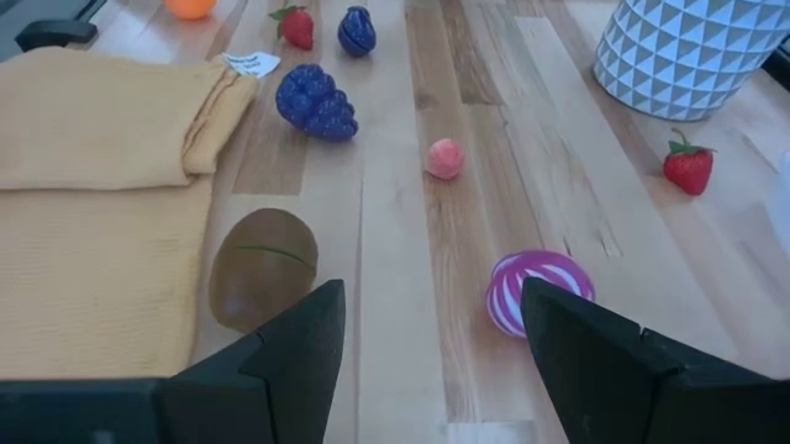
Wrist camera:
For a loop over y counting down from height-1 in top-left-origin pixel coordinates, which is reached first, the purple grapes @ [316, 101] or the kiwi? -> the kiwi
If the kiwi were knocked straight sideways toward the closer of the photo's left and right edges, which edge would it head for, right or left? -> left
